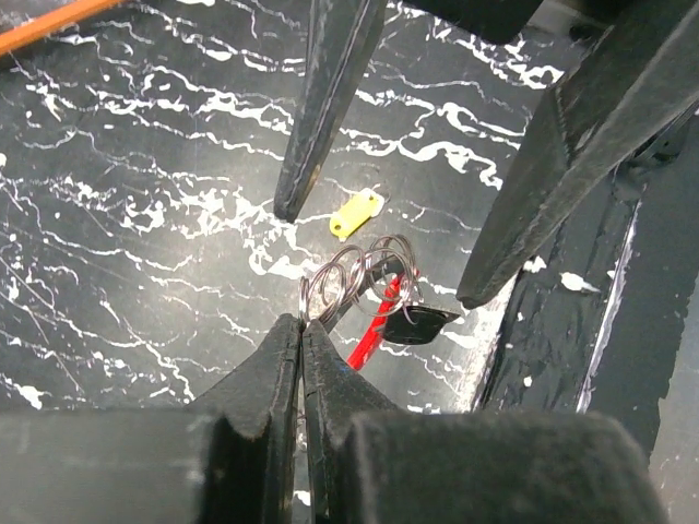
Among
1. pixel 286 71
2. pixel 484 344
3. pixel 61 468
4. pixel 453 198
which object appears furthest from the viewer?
pixel 286 71

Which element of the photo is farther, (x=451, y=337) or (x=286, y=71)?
(x=286, y=71)

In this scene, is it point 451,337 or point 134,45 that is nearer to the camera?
point 451,337

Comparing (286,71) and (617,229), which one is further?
(286,71)

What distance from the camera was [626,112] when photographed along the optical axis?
0.314 ft

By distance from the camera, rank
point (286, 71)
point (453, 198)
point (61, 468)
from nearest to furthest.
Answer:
point (61, 468) < point (453, 198) < point (286, 71)

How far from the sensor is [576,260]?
406 millimetres

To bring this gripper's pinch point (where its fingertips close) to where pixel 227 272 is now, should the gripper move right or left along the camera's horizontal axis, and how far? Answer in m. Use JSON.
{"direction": "left", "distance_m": 0.092}

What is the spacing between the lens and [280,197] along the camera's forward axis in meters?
0.113

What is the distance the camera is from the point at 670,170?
420 mm

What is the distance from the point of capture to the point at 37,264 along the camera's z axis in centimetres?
41.8

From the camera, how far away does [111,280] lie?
0.412 meters

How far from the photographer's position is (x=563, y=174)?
102 millimetres

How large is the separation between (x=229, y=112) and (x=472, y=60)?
0.236 metres

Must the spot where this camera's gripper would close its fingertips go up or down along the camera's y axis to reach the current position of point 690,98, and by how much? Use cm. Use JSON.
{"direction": "up", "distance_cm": 5.0}

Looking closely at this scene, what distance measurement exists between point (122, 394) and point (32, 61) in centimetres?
37.6

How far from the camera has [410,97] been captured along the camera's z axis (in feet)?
1.474

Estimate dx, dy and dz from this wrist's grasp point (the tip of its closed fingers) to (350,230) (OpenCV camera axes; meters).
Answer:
(0.016, -0.046, 0.265)

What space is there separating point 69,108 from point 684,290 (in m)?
0.585

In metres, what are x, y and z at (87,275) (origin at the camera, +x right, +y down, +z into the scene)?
(-0.241, 0.013, 0.414)

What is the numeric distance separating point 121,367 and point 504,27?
0.382 meters

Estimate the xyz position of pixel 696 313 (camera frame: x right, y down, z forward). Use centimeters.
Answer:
(26.8, 4.0, 38.8)

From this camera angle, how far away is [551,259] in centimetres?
40.7

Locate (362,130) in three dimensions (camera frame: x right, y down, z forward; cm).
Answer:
(1.1, -12.2, 44.2)

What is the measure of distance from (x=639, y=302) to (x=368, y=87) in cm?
29.6

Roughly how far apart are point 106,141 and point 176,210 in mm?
111

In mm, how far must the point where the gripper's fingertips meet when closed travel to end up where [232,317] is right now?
266
